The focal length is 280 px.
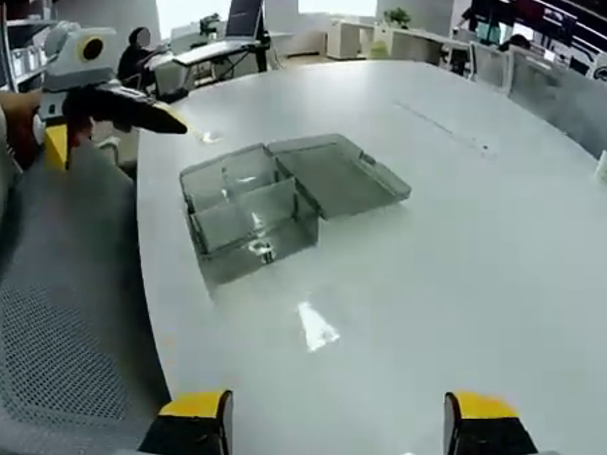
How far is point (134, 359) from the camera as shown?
0.692 ft

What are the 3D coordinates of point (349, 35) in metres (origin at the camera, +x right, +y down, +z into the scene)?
(0.677, -3.279, 3.948)

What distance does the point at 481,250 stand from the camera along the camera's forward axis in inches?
10.94

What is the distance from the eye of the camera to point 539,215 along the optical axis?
0.322 m

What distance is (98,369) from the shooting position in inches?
6.81

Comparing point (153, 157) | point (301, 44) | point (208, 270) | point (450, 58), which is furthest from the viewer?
point (301, 44)

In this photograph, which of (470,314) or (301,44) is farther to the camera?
(301,44)

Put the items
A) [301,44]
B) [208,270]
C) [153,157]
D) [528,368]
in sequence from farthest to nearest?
[301,44], [153,157], [208,270], [528,368]

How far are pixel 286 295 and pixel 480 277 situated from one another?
0.199 metres

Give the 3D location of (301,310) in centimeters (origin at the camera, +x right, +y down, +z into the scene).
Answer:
(-0.2, 7.2, 24.0)

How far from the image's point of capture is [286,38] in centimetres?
207.6

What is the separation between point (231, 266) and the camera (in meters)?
0.280

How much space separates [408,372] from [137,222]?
374mm

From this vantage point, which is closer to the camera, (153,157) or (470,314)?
(470,314)

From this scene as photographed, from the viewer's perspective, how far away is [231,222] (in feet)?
0.948

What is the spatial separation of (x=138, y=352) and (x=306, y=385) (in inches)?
6.45

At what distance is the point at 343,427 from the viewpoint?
0.166 meters

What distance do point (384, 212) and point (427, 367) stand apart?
0.186 meters

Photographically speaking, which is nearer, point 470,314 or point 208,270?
point 470,314

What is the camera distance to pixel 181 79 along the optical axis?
2022 mm

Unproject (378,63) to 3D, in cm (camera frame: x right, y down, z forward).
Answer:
(27.7, -66.9, 97.8)

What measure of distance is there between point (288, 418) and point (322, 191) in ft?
0.815

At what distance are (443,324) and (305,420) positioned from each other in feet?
0.477
